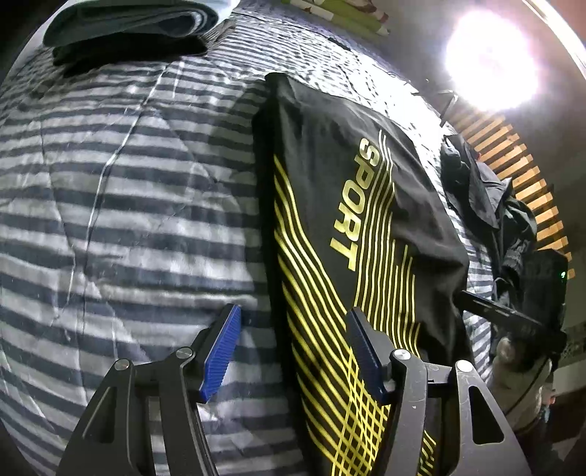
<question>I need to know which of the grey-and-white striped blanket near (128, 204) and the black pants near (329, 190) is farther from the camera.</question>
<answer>The black pants</answer>
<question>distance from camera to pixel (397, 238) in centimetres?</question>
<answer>~20.9 cm</answer>
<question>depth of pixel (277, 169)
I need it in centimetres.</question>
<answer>~16.7 cm</answer>
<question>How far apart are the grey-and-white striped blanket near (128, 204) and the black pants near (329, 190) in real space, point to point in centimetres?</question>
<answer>~15.7 cm</answer>
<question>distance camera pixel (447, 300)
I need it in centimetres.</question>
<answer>~19.7 cm</answer>
